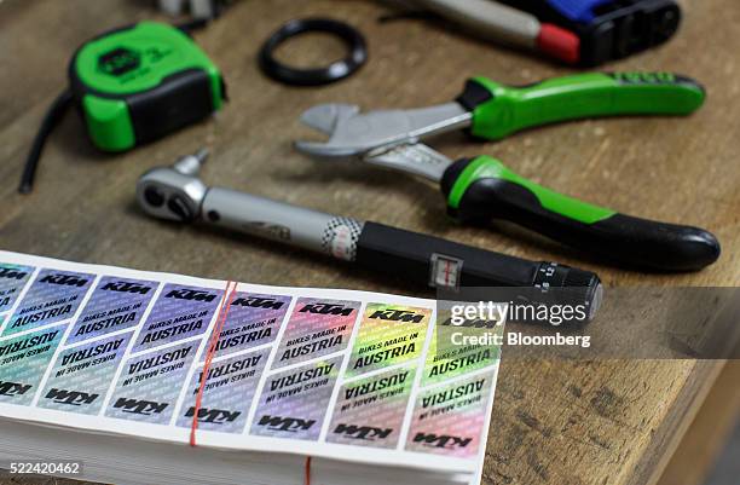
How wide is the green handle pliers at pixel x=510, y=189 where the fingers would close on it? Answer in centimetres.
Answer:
around 6.1 centimetres
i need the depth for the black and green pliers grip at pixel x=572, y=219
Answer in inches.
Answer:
around 22.2 inches
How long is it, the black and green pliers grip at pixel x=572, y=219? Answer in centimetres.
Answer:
around 11.5 centimetres
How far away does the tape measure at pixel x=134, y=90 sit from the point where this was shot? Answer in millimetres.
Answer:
around 622 millimetres
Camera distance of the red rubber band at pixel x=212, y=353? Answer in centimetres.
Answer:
around 51.9 centimetres
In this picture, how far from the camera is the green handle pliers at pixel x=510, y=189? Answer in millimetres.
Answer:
around 577 millimetres
